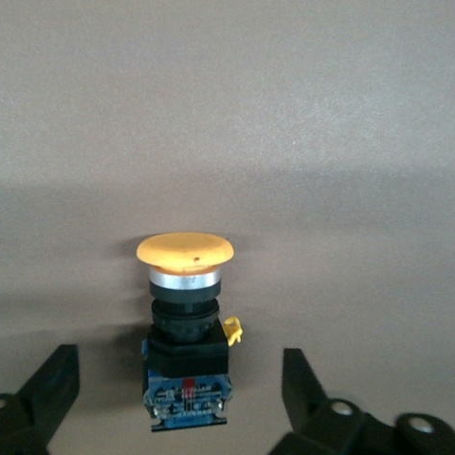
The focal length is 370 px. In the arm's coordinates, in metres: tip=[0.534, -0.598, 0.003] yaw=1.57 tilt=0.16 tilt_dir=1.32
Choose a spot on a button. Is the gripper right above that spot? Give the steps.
Button: at (186, 322)
Where the gripper would land: (180, 370)
Error right in the image: about 0.002 m
Error up in the image: about 0.028 m
Image right, in the arm's axes = (cos(yaw), sin(yaw)) = (cos(1.57), sin(1.57)) = (0.001, 1.000)
Image up, in the arm's axes = (-sin(yaw), cos(yaw)) = (-1.000, 0.001)
Move = error right * image right + error up * image up = 0.002 * (0.001, 1.000) + 0.028 * (-1.000, 0.001) = (-0.028, 0.002) m
Goal = tip + move = (0.534, -0.598) + (-0.028, 0.002) = (0.506, -0.596) m
Length of the move = sqrt((-0.028)^2 + 0.002^2) = 0.028 m
Lined up (within 0.02 m)? 0.028 >= 0.02, so no
